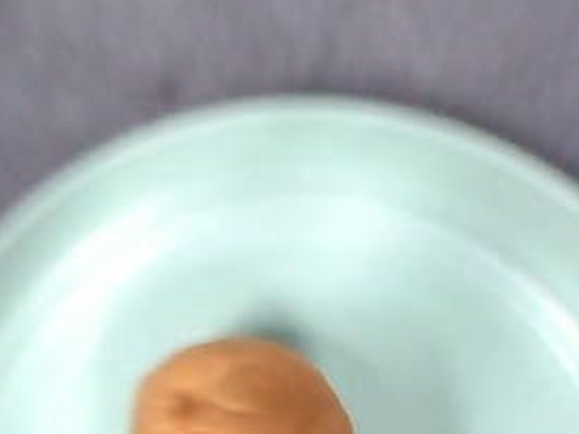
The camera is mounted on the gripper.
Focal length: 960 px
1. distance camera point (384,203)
around 24 cm
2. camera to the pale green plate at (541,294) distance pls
around 24 cm
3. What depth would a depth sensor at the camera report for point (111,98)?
around 27 cm
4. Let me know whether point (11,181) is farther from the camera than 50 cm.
no
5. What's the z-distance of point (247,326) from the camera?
around 24 cm
